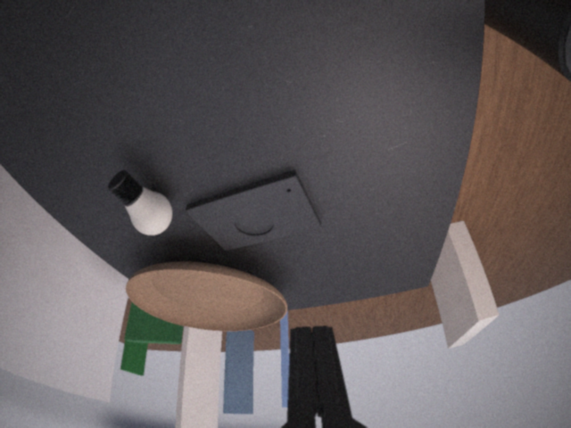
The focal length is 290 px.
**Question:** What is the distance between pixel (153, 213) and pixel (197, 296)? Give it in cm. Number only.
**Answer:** 26.9

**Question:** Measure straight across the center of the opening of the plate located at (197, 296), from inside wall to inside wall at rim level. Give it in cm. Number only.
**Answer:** 26.6

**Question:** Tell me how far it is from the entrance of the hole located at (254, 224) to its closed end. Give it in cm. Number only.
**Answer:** 0.3

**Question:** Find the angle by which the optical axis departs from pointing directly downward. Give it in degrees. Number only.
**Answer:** 51

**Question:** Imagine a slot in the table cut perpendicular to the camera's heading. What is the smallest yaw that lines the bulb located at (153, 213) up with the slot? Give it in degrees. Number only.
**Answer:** 70

